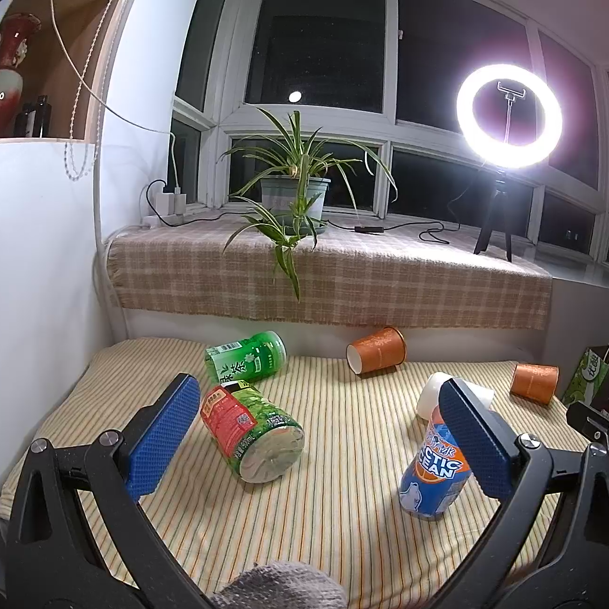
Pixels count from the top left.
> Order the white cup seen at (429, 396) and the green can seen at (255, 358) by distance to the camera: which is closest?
the white cup
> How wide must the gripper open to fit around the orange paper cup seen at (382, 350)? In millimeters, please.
roughly 58 mm
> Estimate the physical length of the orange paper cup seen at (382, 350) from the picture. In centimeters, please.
roughly 9.9 cm
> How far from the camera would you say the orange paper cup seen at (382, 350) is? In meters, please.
roughly 0.452 m
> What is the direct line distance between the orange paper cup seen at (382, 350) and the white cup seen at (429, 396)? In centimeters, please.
roughly 12.5 cm
